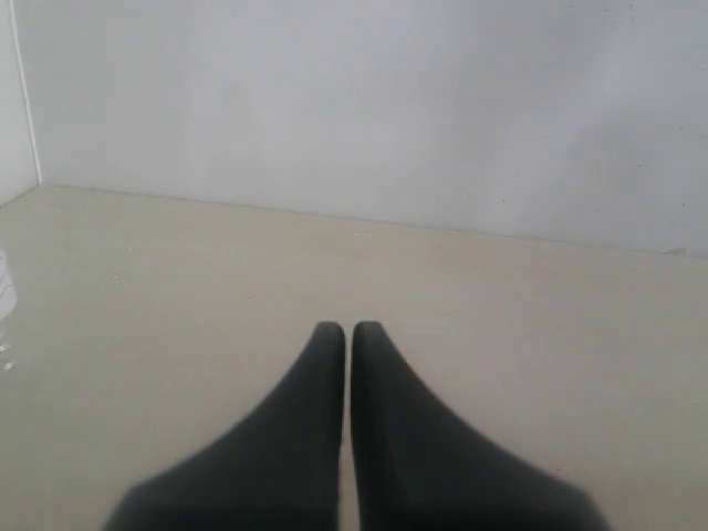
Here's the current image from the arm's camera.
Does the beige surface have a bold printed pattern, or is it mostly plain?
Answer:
Mostly plain
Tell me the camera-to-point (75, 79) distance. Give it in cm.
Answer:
It's 67.2 cm away.
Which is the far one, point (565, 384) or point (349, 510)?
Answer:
That would be point (565, 384).
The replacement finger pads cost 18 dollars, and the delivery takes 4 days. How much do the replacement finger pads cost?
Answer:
The replacement finger pads cost 18 dollars.
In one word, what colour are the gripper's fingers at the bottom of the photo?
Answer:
Black
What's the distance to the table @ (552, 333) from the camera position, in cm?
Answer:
Around 50.4 cm.
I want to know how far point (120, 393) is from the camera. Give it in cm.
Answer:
The depth is 40.2 cm.
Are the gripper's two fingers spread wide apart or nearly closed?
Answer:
Nearly closed
